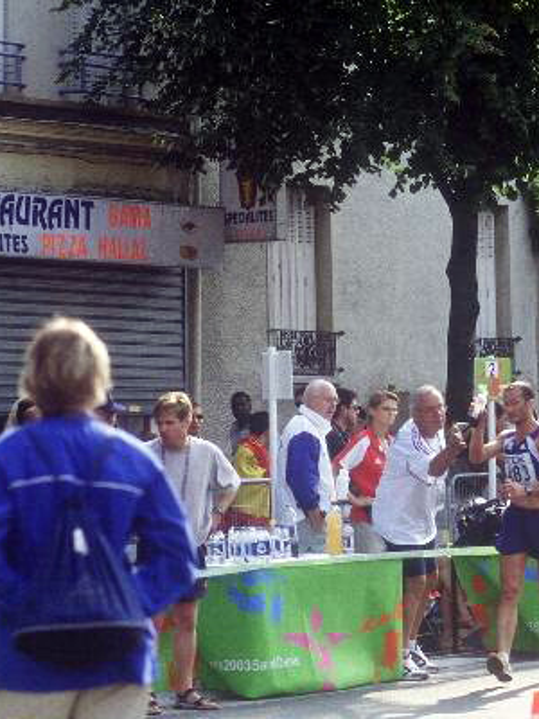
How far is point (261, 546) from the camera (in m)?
13.484
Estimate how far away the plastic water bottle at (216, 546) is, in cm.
1331.2
